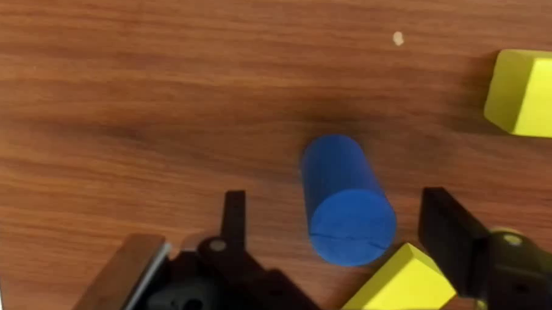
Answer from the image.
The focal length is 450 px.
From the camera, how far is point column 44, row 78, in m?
About 0.203 m.

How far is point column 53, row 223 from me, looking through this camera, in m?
About 0.227 m.

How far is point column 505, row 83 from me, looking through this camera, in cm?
About 18.1 cm.

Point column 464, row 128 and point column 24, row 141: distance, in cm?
About 20.6 cm.

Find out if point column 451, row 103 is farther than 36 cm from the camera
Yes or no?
No.

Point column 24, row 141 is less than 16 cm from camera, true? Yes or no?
No.

